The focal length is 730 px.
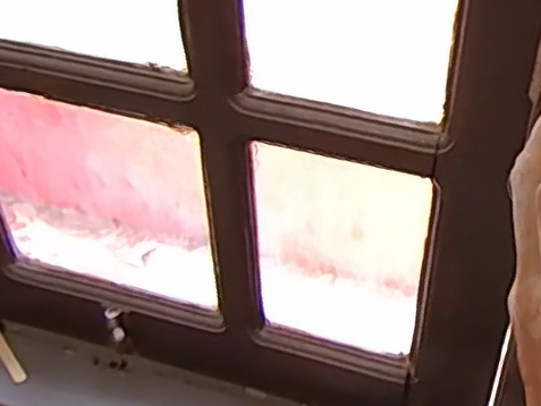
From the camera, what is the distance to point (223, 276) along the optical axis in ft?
1.85

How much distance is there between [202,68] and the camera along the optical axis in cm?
44.2

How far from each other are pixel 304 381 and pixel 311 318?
1.52m

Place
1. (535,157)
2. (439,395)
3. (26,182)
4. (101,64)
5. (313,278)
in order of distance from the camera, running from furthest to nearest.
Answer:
(26,182), (313,278), (439,395), (101,64), (535,157)

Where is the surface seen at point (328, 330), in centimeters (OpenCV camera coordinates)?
(17.3, 38.0, 215.8)

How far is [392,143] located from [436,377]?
217 mm

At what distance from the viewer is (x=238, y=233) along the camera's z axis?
1.700 ft

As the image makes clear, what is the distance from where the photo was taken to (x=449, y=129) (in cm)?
39.8

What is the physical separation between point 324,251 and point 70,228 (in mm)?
903

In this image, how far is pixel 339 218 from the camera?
2.09 m

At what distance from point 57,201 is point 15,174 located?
15.4 centimetres

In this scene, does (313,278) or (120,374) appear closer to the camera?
(120,374)

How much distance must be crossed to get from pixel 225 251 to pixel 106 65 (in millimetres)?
158

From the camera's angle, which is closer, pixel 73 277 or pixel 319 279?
pixel 73 277

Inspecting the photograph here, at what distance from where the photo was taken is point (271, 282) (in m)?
2.06

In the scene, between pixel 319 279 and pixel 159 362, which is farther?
pixel 319 279

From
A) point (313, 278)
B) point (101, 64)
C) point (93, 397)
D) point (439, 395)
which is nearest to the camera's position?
point (101, 64)

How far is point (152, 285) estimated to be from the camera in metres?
2.36

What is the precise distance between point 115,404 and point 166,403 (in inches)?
1.64

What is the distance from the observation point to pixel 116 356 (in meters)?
0.67

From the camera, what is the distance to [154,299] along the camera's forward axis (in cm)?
62.6

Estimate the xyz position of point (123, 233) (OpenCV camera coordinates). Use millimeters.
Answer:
(-489, 100, 2517)

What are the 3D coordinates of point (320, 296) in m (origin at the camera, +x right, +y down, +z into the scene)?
(0.149, 0.277, 2.148)
